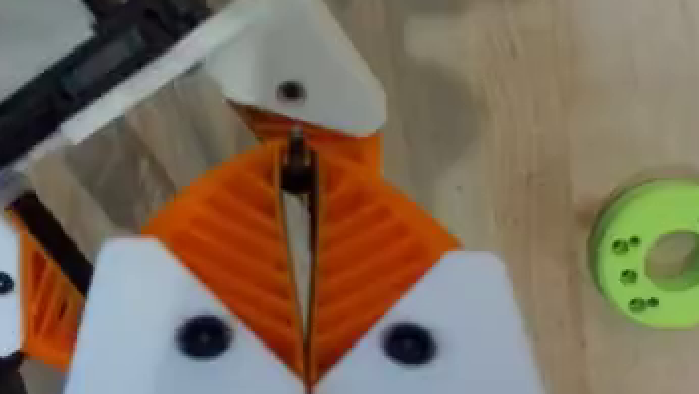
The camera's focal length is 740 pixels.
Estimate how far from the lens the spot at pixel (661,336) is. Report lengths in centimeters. 47.4 cm.
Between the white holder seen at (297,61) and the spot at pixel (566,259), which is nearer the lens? The white holder seen at (297,61).
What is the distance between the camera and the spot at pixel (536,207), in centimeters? 44.5 cm.
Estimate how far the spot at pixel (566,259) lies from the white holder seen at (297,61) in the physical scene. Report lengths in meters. 0.279 m.
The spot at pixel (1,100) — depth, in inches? 8.6 in.
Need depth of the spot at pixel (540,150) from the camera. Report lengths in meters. 0.434 m.
